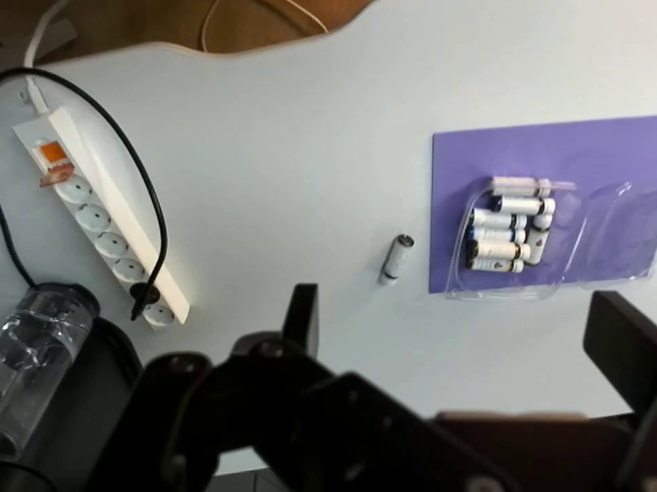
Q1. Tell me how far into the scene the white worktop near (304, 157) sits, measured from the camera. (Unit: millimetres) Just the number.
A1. 621

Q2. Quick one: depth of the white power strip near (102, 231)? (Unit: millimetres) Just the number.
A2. 647

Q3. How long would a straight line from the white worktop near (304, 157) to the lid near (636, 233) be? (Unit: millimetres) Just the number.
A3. 476

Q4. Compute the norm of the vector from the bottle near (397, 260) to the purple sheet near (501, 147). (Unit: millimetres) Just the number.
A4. 199

